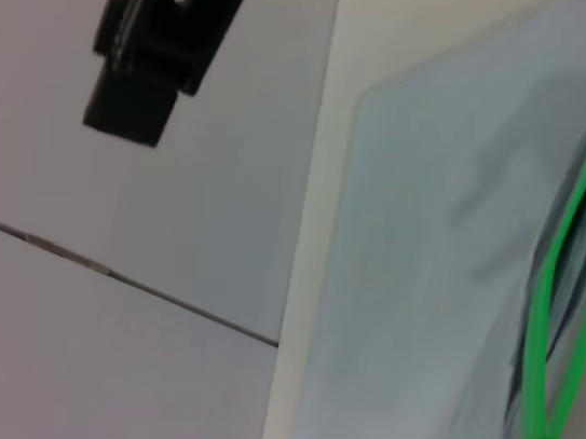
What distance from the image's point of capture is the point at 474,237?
1.079 feet

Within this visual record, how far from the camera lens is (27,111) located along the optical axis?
1.121 feet

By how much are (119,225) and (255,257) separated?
9.9 centimetres

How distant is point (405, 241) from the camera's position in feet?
1.220

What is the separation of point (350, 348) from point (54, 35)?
0.237 meters

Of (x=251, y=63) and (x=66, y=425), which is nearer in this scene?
(x=66, y=425)

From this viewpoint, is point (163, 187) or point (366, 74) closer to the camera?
point (163, 187)

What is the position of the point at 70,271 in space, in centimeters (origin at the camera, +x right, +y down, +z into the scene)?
(-11.5, 2.7, 34.4)

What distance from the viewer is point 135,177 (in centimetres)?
37.8

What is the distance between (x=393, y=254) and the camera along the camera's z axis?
37.7 cm

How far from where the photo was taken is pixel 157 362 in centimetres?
36.9

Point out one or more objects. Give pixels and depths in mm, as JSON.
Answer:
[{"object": "bag", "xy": [443, 248], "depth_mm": 345}]

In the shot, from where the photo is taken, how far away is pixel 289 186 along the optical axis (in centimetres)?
46.5

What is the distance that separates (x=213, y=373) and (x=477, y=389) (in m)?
0.164

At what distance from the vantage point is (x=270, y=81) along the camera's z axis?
466 millimetres

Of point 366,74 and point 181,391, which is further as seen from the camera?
point 366,74

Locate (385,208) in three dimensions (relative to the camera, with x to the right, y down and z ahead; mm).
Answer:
(56, -7, 398)

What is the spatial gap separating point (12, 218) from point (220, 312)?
134 millimetres
